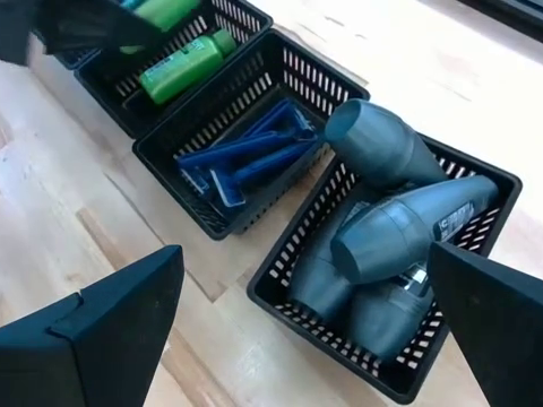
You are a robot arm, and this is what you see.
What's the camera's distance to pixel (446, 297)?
9.7 centimetres
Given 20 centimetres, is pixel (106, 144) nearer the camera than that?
nope
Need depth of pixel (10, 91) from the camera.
41.8 centimetres
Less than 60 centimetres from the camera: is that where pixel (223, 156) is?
yep
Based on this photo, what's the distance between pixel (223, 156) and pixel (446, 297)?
23.7 centimetres
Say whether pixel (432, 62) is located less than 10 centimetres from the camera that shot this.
nope
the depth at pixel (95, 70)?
34.1 centimetres
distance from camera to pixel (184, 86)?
35.5 centimetres
